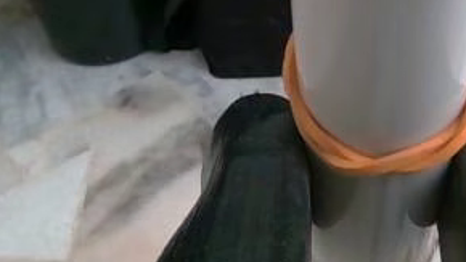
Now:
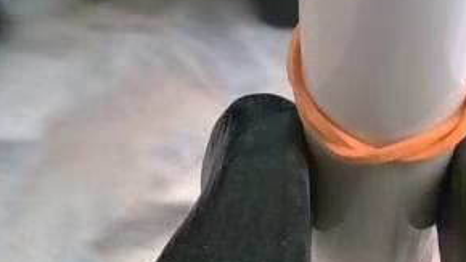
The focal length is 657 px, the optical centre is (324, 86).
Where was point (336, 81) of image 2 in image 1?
moved
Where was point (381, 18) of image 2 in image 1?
moved
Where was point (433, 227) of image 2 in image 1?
on the gripper
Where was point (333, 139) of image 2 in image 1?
moved
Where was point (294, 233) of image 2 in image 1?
on the gripper
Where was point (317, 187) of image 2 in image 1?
on the gripper
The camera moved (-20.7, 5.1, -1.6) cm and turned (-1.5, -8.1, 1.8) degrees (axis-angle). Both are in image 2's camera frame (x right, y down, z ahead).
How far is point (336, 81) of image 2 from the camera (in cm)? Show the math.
Match in image 1: it moved, so can't triangulate
Depth by eye ≈ 7.1 cm
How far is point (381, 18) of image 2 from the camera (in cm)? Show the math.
Match in image 1: it moved, so can't triangulate
Depth by eye ≈ 6.4 cm
